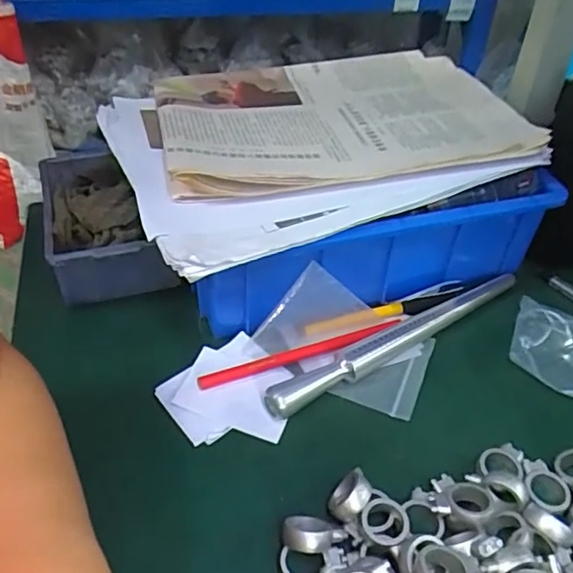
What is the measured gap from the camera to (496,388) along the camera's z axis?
0.396m

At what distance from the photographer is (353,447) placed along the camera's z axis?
0.360m

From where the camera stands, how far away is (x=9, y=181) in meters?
1.853

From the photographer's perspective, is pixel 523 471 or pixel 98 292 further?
pixel 98 292

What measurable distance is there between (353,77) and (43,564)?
1.455 ft

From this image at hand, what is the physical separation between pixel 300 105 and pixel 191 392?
0.839 feet

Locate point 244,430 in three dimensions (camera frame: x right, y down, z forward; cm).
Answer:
(-2.6, 9.2, 36.1)

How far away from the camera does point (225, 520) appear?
0.315 metres

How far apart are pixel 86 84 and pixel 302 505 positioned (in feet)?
8.989

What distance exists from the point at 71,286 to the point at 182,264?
13.5 centimetres

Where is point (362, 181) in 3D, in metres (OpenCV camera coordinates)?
(0.054, -0.075, 0.401)

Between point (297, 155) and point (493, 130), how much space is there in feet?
0.492

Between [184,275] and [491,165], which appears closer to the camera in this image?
[184,275]

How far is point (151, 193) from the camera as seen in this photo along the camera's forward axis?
0.417m

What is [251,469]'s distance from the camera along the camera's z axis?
0.343 metres

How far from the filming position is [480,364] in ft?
1.345

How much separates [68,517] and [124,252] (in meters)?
0.227

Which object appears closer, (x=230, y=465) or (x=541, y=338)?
(x=230, y=465)

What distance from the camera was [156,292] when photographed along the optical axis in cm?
45.4

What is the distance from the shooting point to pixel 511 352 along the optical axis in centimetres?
41.1

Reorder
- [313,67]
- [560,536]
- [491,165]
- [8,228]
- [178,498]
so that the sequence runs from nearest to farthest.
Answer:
[560,536]
[178,498]
[491,165]
[313,67]
[8,228]

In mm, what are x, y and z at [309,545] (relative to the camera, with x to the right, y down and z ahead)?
(12, 133, 290)

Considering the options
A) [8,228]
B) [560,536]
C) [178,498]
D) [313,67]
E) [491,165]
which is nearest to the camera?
[560,536]
